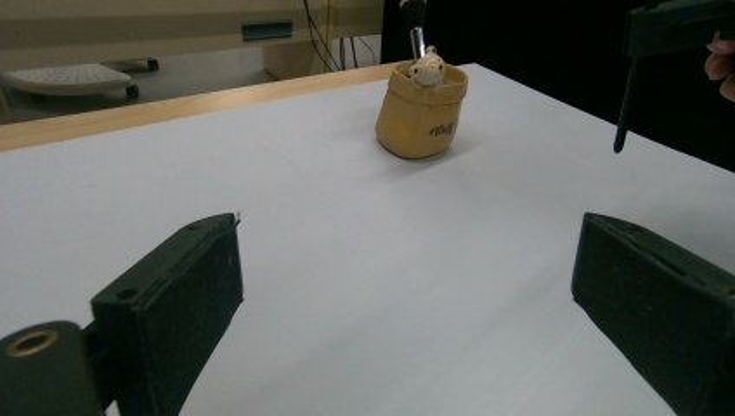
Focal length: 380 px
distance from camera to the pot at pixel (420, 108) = 0.348 m.
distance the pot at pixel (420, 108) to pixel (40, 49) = 1.314 m.
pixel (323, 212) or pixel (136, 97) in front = Pixel (323, 212).
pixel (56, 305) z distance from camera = 0.213 m.
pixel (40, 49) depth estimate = 1.100 m.
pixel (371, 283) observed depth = 0.253 m.
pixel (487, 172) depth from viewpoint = 0.380 m.
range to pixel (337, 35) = 1.606 m.
